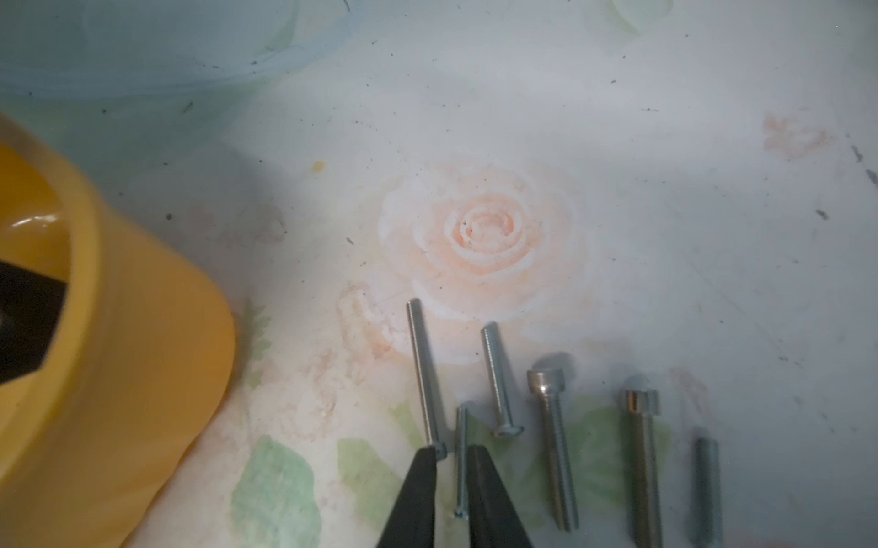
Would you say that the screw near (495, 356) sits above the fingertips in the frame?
Yes.
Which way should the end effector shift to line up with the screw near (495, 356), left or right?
Right.
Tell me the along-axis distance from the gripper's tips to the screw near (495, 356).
3 centimetres.
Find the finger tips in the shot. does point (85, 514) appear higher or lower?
Lower.
